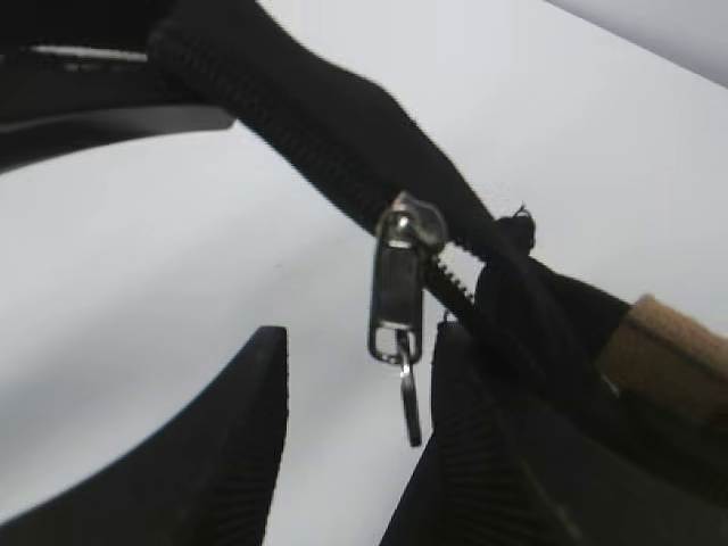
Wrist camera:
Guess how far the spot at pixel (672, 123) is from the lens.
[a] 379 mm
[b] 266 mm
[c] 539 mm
a
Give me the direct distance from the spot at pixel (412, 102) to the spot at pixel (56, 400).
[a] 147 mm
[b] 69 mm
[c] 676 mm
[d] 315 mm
d
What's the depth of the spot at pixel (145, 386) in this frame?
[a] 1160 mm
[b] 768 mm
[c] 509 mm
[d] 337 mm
d
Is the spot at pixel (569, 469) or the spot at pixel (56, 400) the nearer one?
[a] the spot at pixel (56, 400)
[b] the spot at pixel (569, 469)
b
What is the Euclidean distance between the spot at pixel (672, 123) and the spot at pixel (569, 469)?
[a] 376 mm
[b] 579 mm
a
